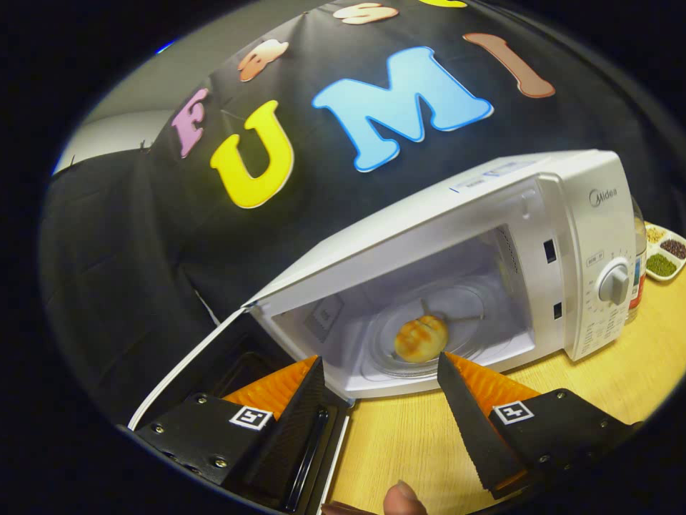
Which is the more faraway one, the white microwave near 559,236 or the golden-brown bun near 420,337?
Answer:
the golden-brown bun
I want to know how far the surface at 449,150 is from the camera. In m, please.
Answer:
0.398 m
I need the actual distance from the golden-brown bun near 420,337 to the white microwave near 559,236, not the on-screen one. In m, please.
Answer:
0.219 m
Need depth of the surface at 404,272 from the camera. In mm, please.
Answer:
448 mm
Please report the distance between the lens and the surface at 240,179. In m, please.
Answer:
0.601 m
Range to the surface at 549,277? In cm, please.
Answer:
14.5 cm
